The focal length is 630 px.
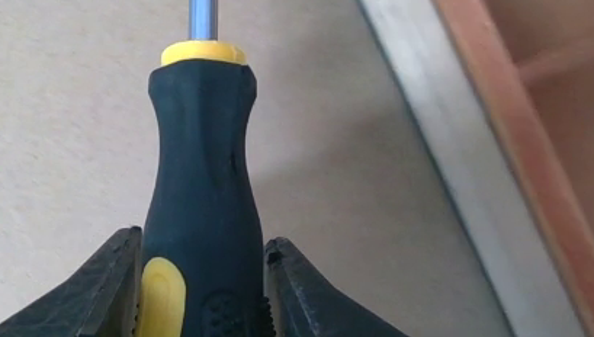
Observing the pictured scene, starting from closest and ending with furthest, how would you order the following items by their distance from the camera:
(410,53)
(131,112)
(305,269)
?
(305,269) < (410,53) < (131,112)

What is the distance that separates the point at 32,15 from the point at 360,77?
10.0 centimetres

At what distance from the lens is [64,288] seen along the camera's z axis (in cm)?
10.3

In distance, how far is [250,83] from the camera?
12.0 cm

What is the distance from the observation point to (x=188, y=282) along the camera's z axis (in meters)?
0.103

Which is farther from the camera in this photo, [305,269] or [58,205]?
[58,205]

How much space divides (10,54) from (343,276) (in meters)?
0.120

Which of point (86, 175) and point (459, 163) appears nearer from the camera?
point (459, 163)

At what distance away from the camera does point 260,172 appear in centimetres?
17.4

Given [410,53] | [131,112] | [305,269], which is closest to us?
[305,269]

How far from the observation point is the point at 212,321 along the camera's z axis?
0.328ft

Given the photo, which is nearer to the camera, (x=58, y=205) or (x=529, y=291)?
(x=529, y=291)

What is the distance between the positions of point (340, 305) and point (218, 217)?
0.025 m

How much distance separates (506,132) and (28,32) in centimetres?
13.8

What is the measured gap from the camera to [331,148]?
0.169 metres

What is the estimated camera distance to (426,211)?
6.58 inches

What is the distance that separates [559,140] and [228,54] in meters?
0.090

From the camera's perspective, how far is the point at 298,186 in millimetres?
172

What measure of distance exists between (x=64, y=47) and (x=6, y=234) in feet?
0.210

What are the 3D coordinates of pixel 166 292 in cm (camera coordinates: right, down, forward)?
(-2.2, 2.1, 10.2)

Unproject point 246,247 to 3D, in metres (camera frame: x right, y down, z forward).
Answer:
(-0.009, 0.014, 0.109)

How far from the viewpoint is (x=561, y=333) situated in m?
0.156

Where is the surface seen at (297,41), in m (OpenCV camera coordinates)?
(-0.001, -0.034, 0.168)
